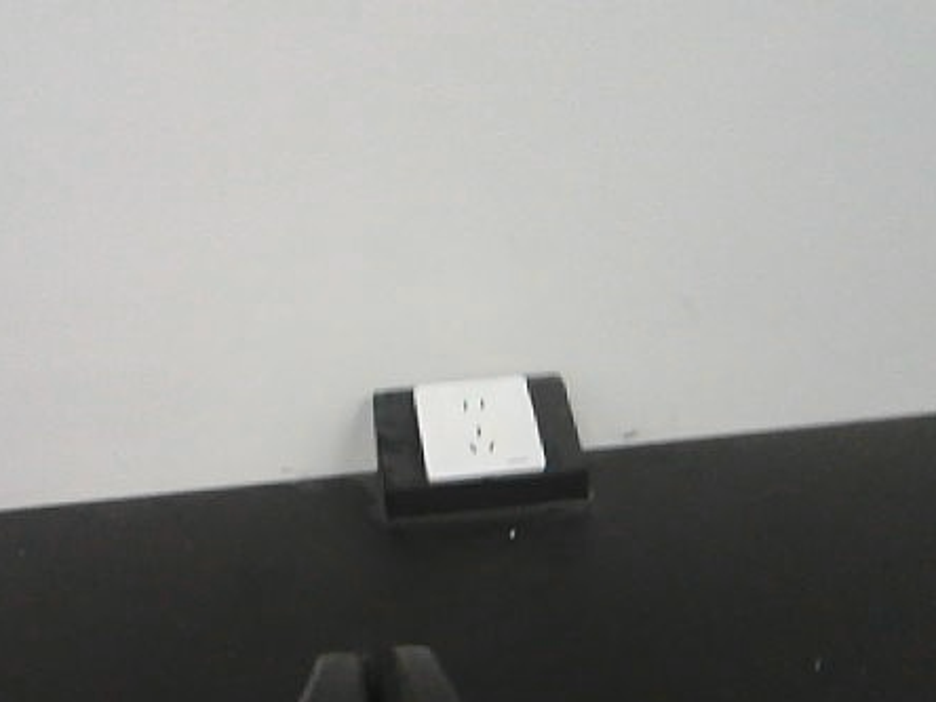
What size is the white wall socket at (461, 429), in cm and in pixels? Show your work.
Physical size ≈ 8.7 cm
Edges: (420, 434), (537, 422)
Size in pixels = √((537 − 420)² + (434 − 422)²) = 118 px
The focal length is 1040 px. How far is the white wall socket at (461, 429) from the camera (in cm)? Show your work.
Depth = focal length × physical size / size in pixels = 1040 × 8.7 / 118 = 76.7 cm
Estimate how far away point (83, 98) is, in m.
0.699
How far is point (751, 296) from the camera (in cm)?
79.0
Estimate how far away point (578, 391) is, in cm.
81.4
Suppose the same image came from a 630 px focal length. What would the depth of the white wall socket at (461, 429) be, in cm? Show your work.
Depth = focal length × physical size / size in pixels = 630 × 8.7 / 118 = 46.4 cm
